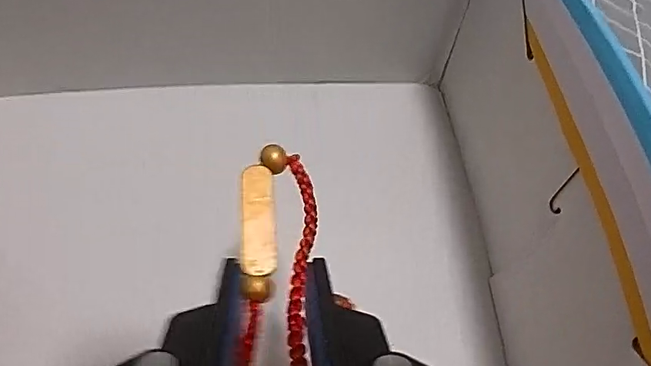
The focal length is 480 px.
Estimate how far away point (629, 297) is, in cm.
10.0
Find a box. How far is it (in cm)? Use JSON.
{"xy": [61, 34], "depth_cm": 21.2}
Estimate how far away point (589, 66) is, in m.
0.12
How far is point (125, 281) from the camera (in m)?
0.19
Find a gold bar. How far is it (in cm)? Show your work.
Position in the image: (258, 232)
Opposite edges: (258, 164), (258, 275)
Apparent span = 275 - 164 = 111 px
Real span ≈ 2.9 cm
Distance from the camera = focal length · real span / apparent span = 480 · 2.9 / 111 = 12.5 cm
